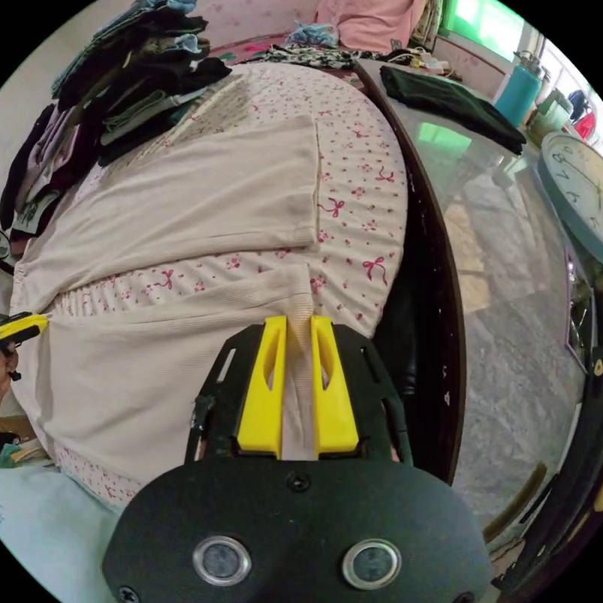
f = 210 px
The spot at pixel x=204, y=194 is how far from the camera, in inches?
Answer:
8.8 inches
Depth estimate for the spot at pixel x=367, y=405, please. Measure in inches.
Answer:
2.6 inches
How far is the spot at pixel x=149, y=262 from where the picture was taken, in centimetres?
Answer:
20.4 centimetres
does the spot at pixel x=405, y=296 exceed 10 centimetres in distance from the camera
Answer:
yes
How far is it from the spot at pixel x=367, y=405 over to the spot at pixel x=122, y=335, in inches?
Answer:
9.3 inches
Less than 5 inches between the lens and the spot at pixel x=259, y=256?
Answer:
no
